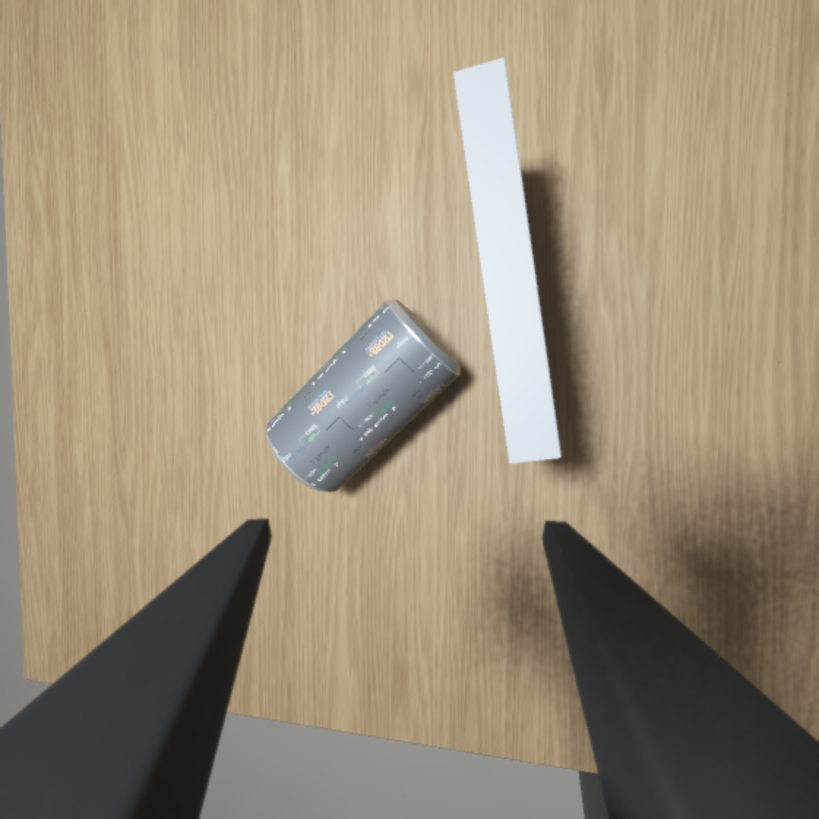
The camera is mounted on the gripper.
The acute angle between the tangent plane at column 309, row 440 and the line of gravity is 86 deg.
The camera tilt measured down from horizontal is 76 deg.
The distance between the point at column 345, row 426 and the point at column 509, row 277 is 5.3 inches.
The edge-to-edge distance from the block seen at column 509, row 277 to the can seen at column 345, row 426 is 1.1 inches.
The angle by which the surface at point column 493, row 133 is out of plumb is 90 deg.
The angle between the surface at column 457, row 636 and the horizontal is 0 deg.
